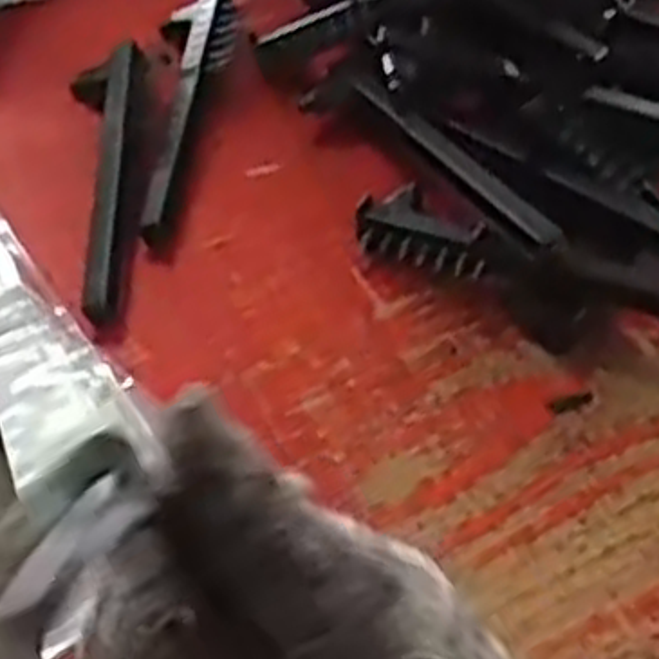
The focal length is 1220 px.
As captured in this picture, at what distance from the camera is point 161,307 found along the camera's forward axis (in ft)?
1.953

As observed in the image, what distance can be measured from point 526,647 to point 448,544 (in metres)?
0.055

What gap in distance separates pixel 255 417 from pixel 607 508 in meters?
0.165

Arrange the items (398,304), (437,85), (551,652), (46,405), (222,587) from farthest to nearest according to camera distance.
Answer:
(437,85) > (398,304) > (46,405) > (551,652) > (222,587)

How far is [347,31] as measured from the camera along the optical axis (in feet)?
2.280

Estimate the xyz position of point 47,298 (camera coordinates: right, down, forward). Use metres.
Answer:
(-0.138, -0.015, 0.593)

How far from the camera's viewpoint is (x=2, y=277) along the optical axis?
0.605m

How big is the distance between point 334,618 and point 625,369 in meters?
0.392

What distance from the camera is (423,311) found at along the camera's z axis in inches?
24.04

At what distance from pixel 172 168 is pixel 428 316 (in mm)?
155

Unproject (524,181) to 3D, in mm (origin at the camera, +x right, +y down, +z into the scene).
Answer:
(100, -76, 643)

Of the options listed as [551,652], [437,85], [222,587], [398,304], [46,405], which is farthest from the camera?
[437,85]

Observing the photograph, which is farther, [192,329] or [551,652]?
[192,329]

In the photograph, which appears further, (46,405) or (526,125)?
(526,125)

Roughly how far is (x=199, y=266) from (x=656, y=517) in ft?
0.817

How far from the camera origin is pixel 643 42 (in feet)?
2.288

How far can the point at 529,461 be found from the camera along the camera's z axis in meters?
0.562

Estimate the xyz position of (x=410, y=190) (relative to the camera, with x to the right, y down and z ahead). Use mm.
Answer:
(41, -70, 632)

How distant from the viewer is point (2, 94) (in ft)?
2.252

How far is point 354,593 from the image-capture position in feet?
0.769

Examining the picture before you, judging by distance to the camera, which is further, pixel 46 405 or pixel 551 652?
pixel 46 405

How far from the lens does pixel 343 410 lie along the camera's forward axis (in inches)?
22.51

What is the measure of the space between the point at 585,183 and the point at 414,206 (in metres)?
0.085
